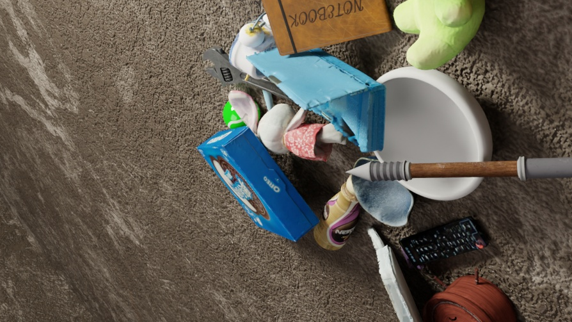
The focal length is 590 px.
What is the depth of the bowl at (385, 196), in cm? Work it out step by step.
Edges: (354, 166), (409, 216)
Physical span ≈ 10.6 cm
Span in pixels = sqrt((409 - 354)^2 + (216 - 166)^2) = 74 px
Distance from the camera = focal length * physical span / span in pixels = 590 * 10.6 / 74 = 84.5 cm
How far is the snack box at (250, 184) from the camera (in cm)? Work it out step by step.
Edges: (218, 131), (299, 238)
Physical span ≈ 23.3 cm
Span in pixels = sqrt((299 - 218)^2 + (238 - 131)^2) = 134 px
Distance from the camera = focal length * physical span / span in pixels = 590 * 23.3 / 134 = 102.6 cm
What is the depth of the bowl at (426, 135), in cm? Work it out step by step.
Edges: (433, 69), (434, 200)
Physical span ≈ 16.3 cm
Span in pixels = sqrt((434 - 433)^2 + (200 - 69)^2) = 131 px
Distance from the camera = focal length * physical span / span in pixels = 590 * 16.3 / 131 = 73.4 cm
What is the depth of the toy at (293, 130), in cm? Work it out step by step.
Edges: (230, 108), (347, 141)
Physical span ≈ 19.1 cm
Span in pixels = sqrt((347 - 230)^2 + (141 - 108)^2) = 122 px
Distance from the camera = focal length * physical span / span in pixels = 590 * 19.1 / 122 = 92.4 cm
